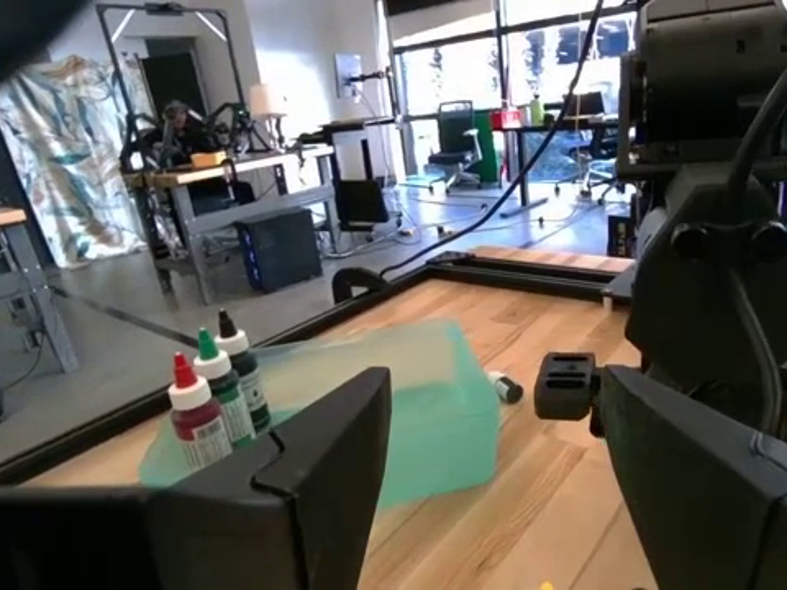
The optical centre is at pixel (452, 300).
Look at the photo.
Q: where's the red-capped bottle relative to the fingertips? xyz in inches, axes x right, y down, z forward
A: (-7.7, 3.2, 11.1)
